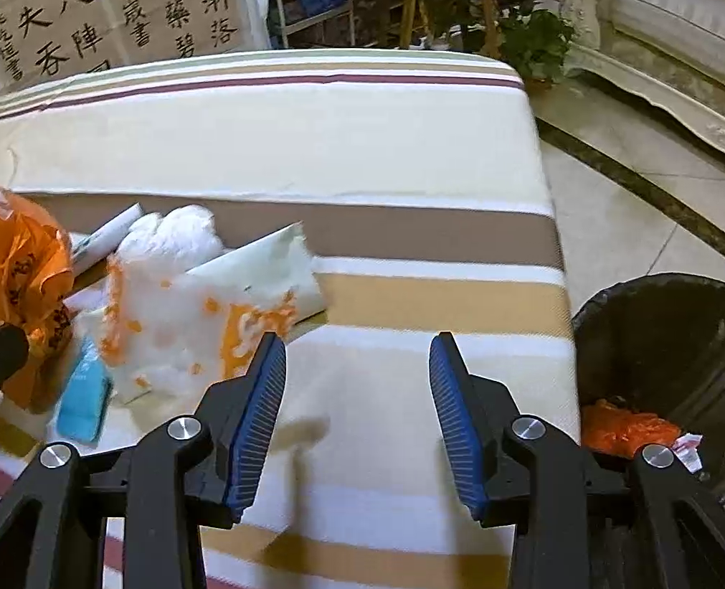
* **the point at [472, 157] or the point at [216, 346] in front:** the point at [216, 346]
* **the point at [689, 236] or the point at [519, 401] in front:** the point at [519, 401]
* **the point at [295, 39] or the point at [213, 535] in front:** the point at [213, 535]
* **direct distance the point at [295, 39]–the point at [689, 236]:** 133.2 cm
* **the point at [172, 283] camera depth:** 14.2 cm
* **estimated 3D distance, the point at [519, 401] to the point at [213, 535]:** 10.8 cm
